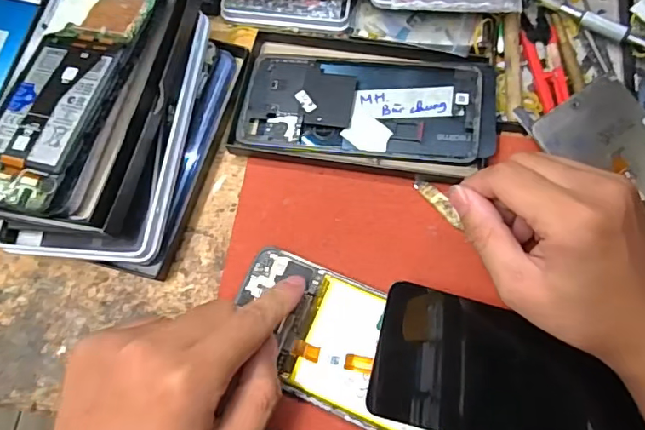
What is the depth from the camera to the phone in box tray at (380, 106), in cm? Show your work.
Edges: (243, 89), (496, 125)
Physical span across the line of sight ≈ 17.8 cm
Span in the image = √((496 − 243)² + (125 − 89)²) = 256 px
Focal length ≈ 520 px
Distance from the camera = focal length × physical span / span in the image = 520 × 17.8 / 256 = 36.2 cm
